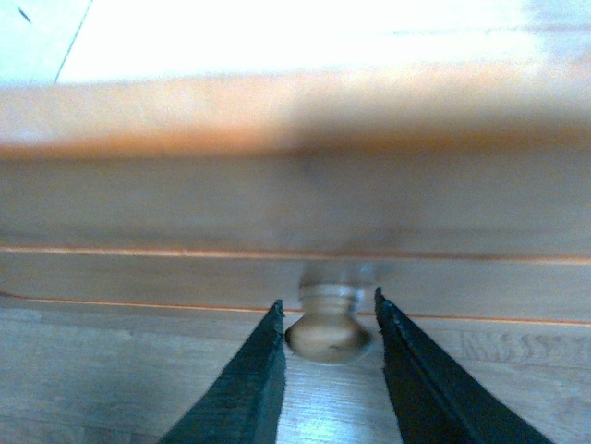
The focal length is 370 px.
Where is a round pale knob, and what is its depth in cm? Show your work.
Position in the image: (327, 335)
Edge pixels: (328, 284), (328, 363)
Span in the image = 363 - 284 = 79 px
Real span: about 1.9 cm
Depth = focal length * real span / span in the image = 370 * 1.9 / 79 = 8.9 cm
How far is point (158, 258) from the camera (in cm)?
8.4
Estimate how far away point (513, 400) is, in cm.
37.1
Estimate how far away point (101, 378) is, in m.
0.434
